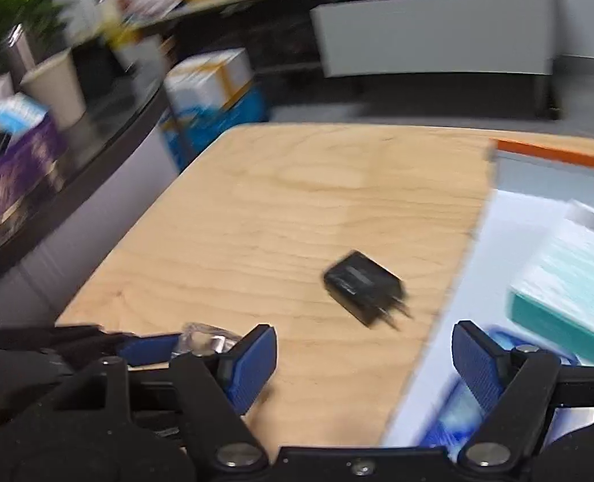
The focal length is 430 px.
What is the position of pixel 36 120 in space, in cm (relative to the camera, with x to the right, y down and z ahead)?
(-34.6, -15.0, 46.5)

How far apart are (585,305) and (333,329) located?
159 mm

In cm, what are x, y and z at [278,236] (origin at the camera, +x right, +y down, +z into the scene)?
(-1.6, -0.3, 36.5)

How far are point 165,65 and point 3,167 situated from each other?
1092 millimetres

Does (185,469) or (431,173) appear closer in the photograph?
(185,469)

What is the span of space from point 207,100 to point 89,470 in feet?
3.950

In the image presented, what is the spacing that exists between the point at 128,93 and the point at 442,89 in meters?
1.054

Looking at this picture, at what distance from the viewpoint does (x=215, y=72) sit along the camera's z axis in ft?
3.831

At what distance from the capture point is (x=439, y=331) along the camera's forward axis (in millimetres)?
250

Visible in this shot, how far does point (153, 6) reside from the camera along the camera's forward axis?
131.0cm

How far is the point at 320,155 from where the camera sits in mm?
444

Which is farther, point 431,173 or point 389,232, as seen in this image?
point 431,173

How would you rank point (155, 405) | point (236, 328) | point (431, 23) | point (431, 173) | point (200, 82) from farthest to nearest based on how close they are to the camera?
point (200, 82) → point (431, 23) → point (431, 173) → point (236, 328) → point (155, 405)

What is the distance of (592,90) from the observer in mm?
1116

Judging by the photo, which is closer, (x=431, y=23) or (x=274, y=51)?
(x=431, y=23)

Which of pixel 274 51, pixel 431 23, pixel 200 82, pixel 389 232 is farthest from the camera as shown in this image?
pixel 274 51

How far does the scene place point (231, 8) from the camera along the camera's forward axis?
3.928 ft

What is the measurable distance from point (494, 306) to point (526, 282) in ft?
0.117

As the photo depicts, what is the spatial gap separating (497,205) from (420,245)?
74 mm

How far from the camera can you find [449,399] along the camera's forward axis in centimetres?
18.5

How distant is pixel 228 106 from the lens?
1237 mm

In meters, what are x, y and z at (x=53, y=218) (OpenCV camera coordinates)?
(-0.280, -0.023, 0.429)

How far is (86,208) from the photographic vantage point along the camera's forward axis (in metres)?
0.532
